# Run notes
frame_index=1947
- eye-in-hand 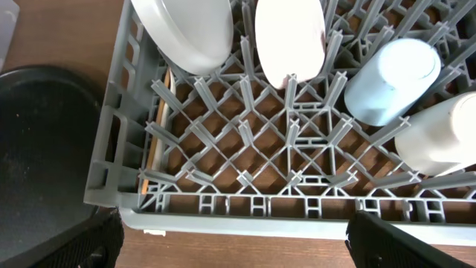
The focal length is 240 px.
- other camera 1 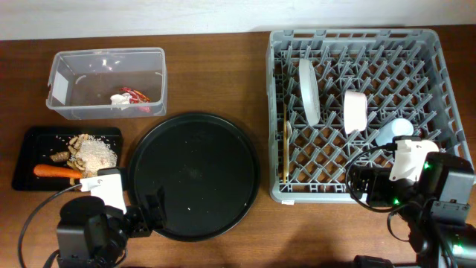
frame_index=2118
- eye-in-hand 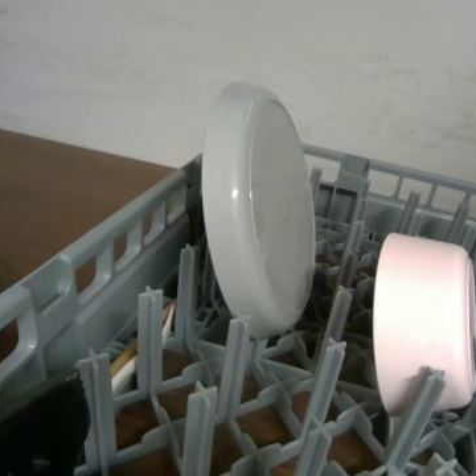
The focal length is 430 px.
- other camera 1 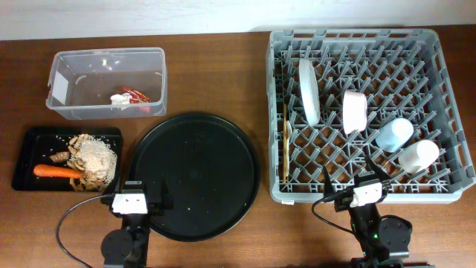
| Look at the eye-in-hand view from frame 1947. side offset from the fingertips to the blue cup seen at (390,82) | 14.8 cm to the right |
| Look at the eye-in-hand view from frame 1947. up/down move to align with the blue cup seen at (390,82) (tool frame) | 2.0 cm up |
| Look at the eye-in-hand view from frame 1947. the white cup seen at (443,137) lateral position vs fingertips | 19.1 cm to the right |
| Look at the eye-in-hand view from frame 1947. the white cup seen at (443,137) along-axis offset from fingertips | 13.0 cm |
